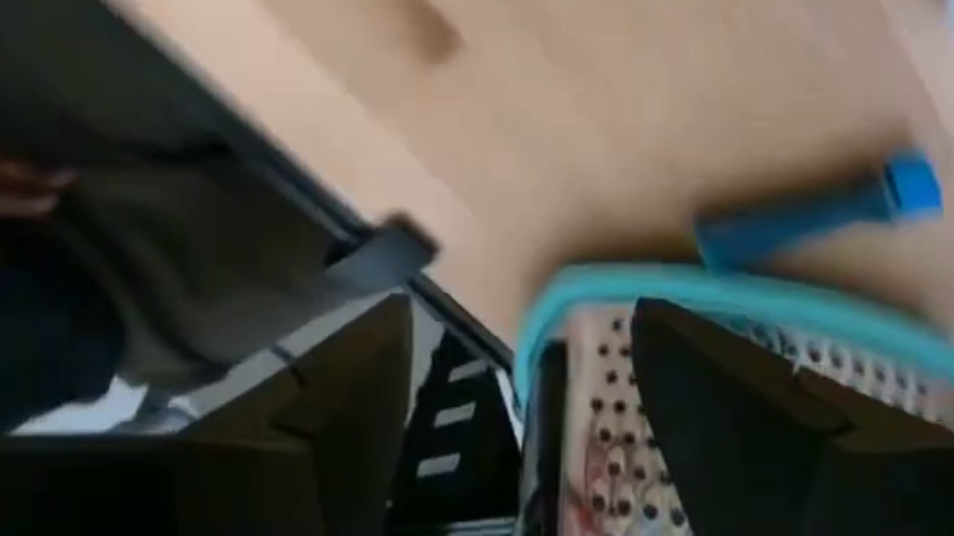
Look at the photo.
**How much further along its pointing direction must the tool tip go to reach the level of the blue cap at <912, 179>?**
approx. 2.5 in

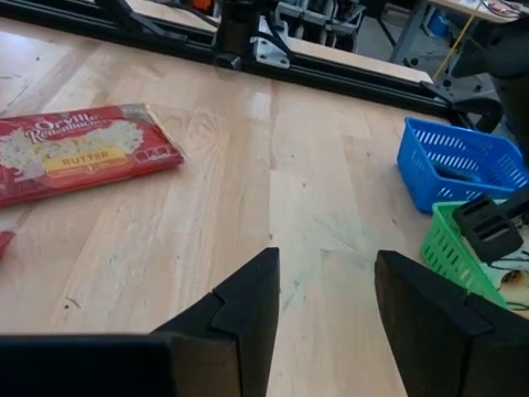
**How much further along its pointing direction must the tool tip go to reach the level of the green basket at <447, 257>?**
approx. 6.8 in

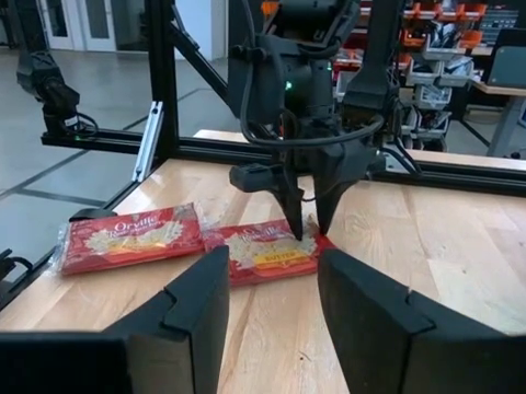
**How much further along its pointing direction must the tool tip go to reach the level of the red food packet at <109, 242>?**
approx. 10.6 in

